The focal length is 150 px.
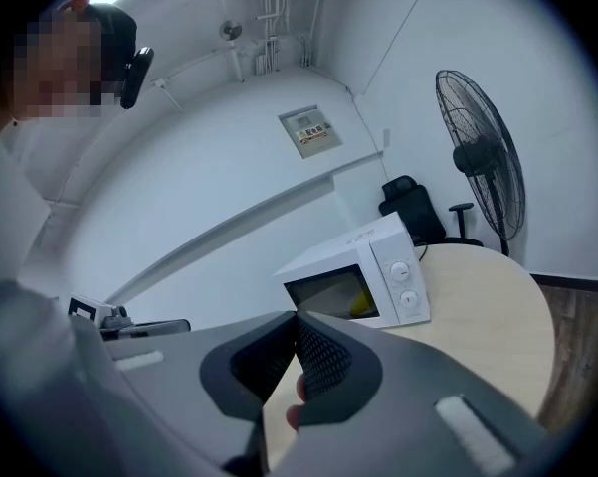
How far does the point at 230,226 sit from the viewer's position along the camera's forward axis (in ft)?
4.410

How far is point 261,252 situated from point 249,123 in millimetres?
1267

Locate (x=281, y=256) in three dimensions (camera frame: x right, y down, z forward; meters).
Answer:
(-0.165, 0.170, 1.369)

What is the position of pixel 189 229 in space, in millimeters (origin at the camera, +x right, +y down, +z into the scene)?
(-972, -85, 1161)

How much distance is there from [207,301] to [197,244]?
581mm

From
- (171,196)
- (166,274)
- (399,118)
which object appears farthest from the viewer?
(166,274)

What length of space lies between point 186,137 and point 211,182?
655 mm

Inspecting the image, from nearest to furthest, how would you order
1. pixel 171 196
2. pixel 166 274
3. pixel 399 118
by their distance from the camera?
pixel 399 118, pixel 171 196, pixel 166 274

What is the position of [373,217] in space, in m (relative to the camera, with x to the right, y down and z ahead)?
(0.715, -0.206, 1.349)

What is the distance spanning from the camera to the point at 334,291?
401mm

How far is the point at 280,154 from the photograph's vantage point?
123.7 cm

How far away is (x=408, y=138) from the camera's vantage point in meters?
1.022

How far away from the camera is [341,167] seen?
1.306m

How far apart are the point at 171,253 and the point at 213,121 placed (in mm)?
1383

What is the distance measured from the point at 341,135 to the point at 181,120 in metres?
1.743

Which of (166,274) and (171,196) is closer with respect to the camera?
(171,196)

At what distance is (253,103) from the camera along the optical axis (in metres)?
1.216

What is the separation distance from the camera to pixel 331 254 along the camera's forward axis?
0.384 meters

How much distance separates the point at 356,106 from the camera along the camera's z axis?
4.220 feet

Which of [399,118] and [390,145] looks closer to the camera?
[399,118]

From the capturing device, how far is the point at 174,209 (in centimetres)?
115.1

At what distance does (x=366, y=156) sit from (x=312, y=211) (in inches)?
30.52
